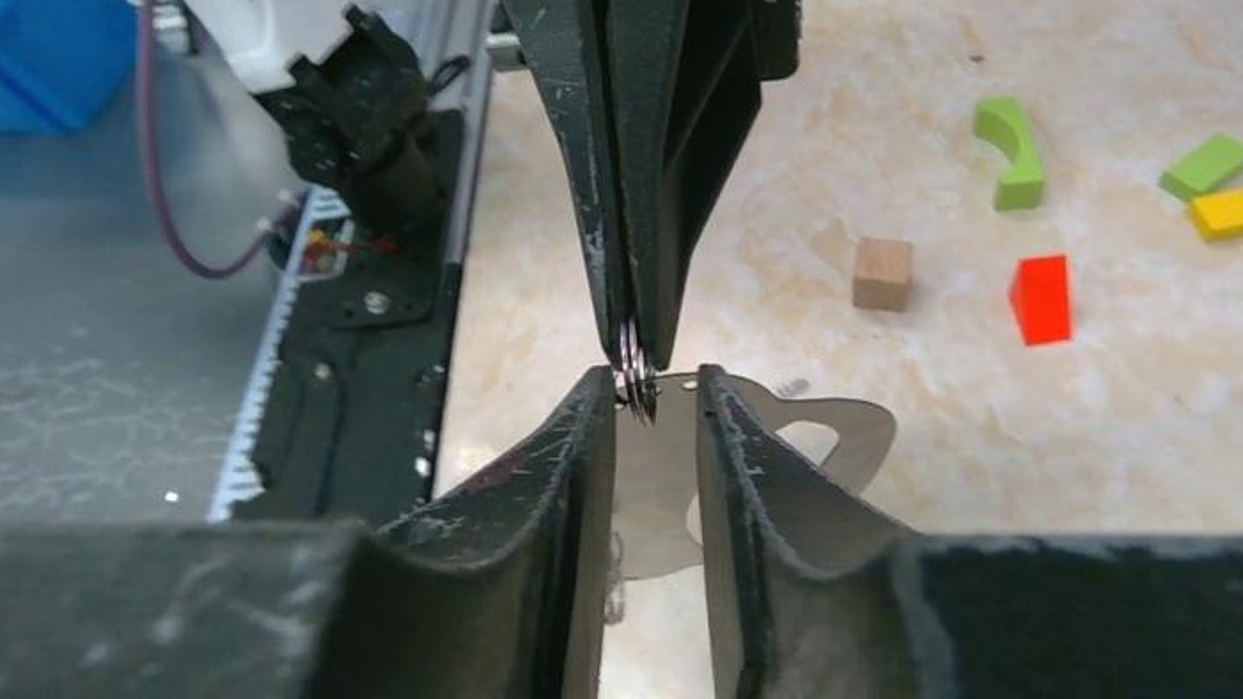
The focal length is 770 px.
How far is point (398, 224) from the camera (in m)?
0.523
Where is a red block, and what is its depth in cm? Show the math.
Pixel: (1039, 282)
Opposite edges: (1036, 258), (1043, 343)
Span in the image = √((1043 - 1036)² + (343 - 258)²) = 85 px
Real span ≈ 4.8 cm
Depth = focal length × real span / span in the image = 770 × 4.8 / 85 = 43.5 cm
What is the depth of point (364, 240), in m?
0.531
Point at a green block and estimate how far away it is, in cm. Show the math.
Pixel: (1217, 158)
Opposite edges: (1170, 194), (1240, 142)
Span in the image = √((1240 - 1170)² + (194 - 142)²) = 87 px
Real span ≈ 5.4 cm
Depth = focal length × real span / span in the image = 770 × 5.4 / 87 = 47.8 cm
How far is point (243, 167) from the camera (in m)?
0.614
